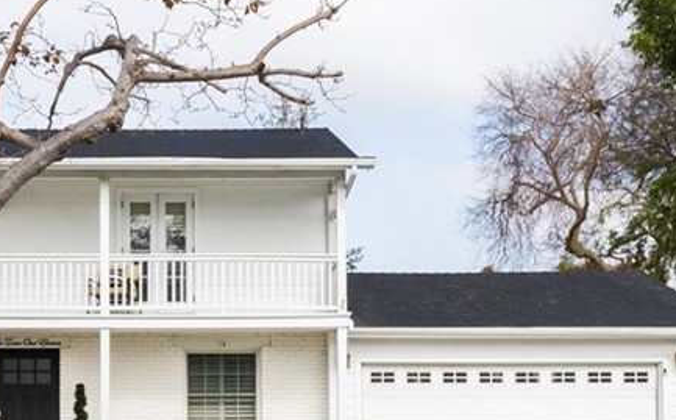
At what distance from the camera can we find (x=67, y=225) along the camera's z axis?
20.0 m

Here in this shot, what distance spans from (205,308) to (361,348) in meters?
2.69

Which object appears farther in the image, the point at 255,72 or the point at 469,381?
the point at 469,381

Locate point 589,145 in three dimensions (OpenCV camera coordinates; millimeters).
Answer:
(6910, -1727, 35510)

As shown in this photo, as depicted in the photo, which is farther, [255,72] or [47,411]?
[47,411]

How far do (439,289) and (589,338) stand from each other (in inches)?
117

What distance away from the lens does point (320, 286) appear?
19.5 m

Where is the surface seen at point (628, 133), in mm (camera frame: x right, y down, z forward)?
(7688, -1991, 34321)

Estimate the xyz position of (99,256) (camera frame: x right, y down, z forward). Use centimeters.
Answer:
(-370, 72, 1891)

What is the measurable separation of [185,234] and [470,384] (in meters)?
5.27

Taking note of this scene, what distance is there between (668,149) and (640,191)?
5.88ft

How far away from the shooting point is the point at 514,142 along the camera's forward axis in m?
36.0

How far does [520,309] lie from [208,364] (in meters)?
5.32

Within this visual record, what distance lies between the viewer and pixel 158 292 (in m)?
19.2

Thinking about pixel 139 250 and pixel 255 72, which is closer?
pixel 255 72

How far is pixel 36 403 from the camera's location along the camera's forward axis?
63.6 feet

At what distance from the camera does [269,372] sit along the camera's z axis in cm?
1977

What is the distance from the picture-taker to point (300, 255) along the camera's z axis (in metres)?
19.5

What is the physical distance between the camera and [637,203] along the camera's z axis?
3423cm

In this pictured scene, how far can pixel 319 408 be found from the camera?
19743 millimetres

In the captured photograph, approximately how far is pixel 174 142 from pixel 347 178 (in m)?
3.98
